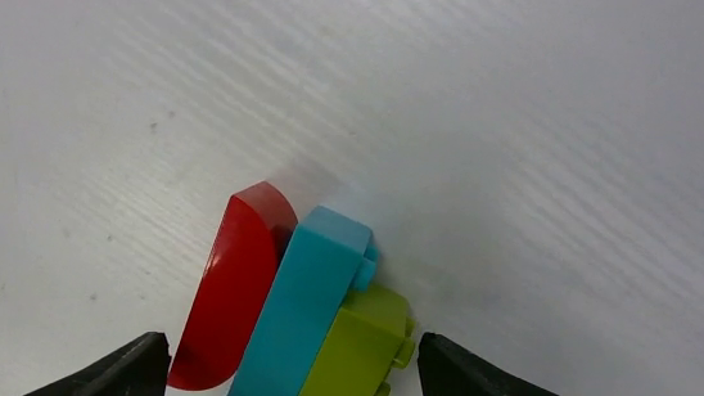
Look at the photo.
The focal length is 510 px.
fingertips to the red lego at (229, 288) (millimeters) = 26
